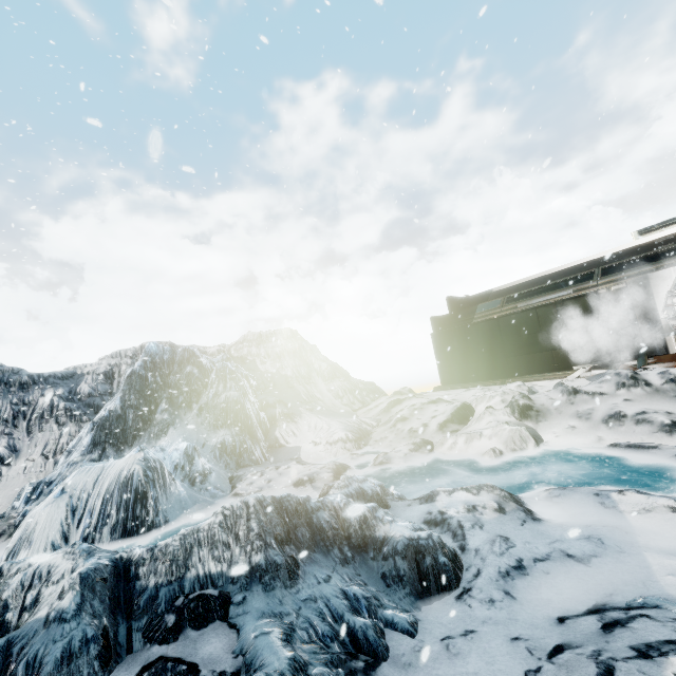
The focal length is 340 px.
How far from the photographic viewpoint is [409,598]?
327cm

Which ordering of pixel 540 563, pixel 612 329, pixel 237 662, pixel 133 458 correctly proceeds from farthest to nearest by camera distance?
pixel 612 329, pixel 133 458, pixel 540 563, pixel 237 662

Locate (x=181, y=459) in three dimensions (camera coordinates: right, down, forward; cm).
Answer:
(-417, 324, 898)

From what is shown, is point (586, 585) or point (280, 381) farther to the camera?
point (280, 381)

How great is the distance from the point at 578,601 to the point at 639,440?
209 inches

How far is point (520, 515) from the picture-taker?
14.5 feet

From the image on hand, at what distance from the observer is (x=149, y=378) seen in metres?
13.2

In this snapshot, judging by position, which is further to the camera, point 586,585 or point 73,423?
point 73,423

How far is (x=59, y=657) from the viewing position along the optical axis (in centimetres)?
230

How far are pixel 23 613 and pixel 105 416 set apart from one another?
9899 millimetres

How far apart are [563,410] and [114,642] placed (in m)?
9.53

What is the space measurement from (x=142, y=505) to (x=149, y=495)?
0.74ft

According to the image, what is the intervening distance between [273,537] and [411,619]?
56.0 inches

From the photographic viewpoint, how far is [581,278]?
1667 centimetres

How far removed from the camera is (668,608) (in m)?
2.59

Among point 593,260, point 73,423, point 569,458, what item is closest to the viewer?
point 569,458

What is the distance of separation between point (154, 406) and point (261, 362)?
5855 millimetres

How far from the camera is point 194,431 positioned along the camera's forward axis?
1117 centimetres

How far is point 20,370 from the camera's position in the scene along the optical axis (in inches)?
545

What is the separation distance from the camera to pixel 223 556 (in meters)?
3.15

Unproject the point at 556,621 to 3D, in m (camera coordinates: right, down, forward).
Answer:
(1.75, 2.27, 2.71)

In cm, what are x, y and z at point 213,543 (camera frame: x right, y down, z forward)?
(-118, 195, 321)
